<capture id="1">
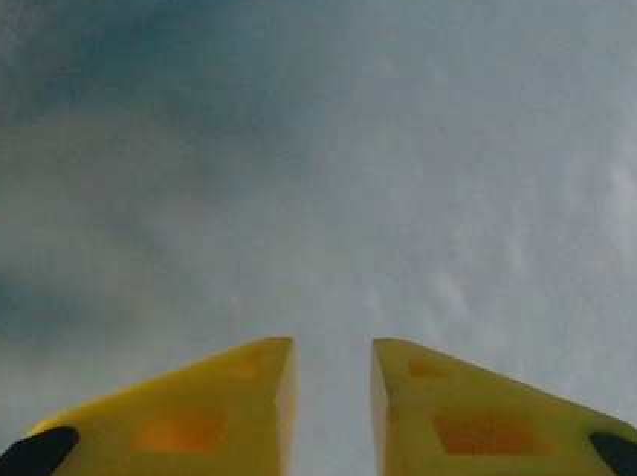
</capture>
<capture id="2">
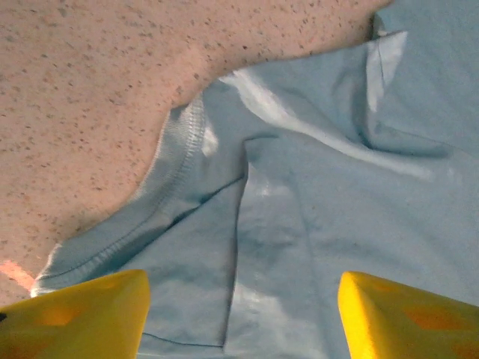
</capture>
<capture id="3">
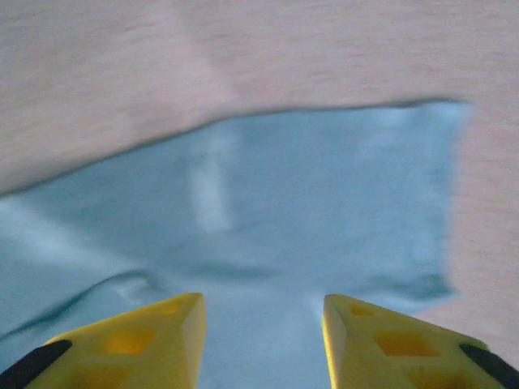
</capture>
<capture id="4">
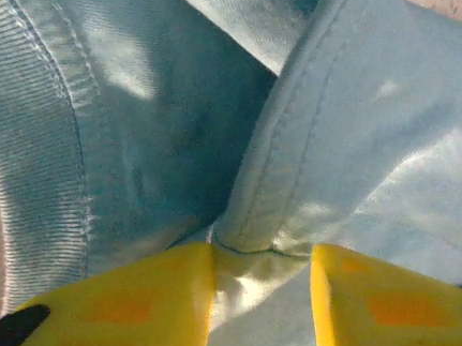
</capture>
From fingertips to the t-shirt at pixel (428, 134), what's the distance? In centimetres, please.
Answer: around 5.7 cm
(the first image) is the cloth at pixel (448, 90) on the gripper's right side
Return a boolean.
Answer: true
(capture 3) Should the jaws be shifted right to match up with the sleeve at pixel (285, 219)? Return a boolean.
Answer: true
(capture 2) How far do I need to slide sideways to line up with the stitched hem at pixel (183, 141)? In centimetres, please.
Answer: left 4.3 cm
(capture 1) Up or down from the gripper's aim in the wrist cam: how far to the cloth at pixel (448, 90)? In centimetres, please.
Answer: up 2.3 cm
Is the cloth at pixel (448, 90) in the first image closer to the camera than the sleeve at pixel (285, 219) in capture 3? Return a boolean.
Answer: true
